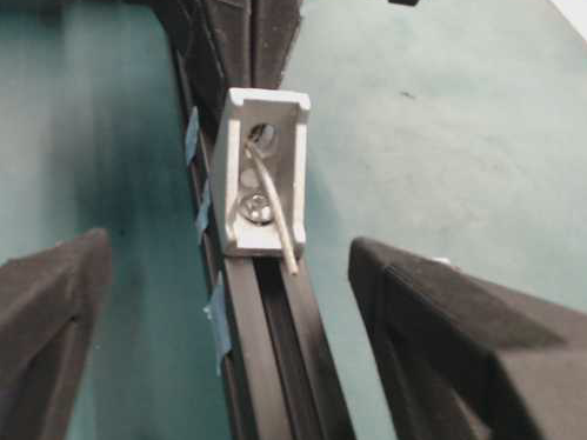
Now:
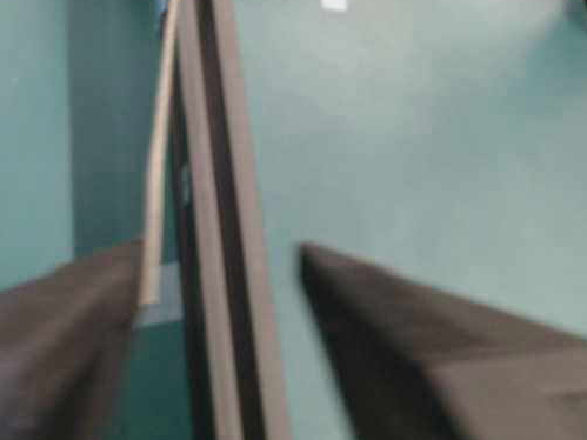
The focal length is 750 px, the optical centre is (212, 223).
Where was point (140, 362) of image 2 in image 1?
out of view
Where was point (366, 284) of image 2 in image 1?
on the gripper
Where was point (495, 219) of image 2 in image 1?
out of view
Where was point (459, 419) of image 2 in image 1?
on the gripper
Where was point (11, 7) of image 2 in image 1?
hidden
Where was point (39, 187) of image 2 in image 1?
out of view
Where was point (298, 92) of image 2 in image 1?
hidden
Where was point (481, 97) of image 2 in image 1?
out of view
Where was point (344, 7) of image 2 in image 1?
hidden
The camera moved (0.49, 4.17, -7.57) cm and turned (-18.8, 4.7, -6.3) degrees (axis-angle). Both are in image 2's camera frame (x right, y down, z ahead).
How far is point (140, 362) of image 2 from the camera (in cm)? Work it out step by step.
In image 1: out of view, so can't triangulate
Depth by eye ≈ 21.5 cm
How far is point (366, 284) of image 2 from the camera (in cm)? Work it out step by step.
In image 1: it moves with the camera, so can't triangulate
Depth by eye ≈ 13.4 cm
